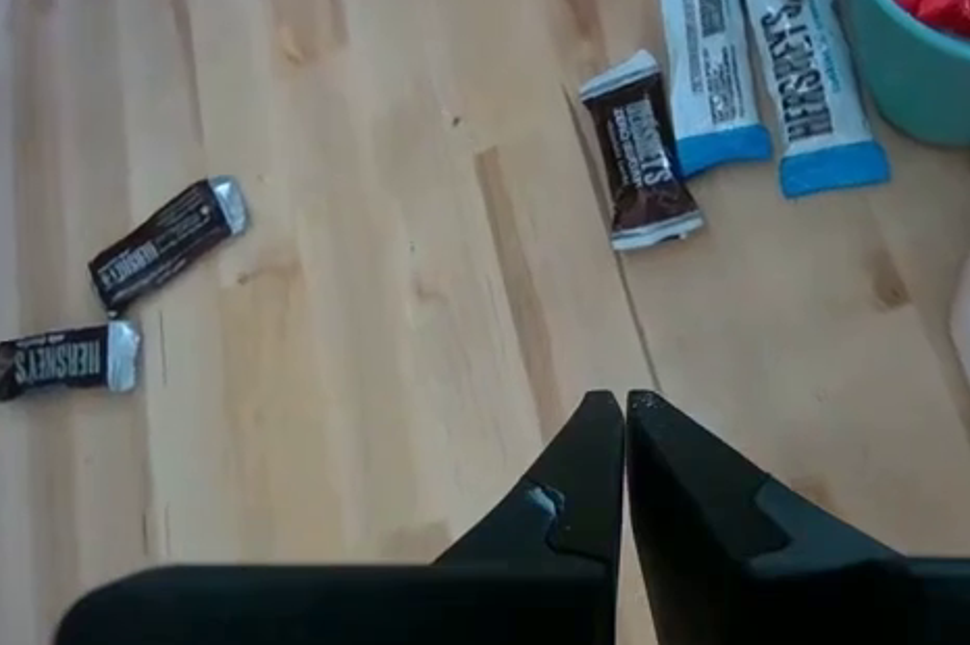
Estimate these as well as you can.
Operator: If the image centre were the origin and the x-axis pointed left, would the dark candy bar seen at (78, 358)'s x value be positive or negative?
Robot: positive
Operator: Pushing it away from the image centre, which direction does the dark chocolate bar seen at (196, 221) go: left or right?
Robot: left
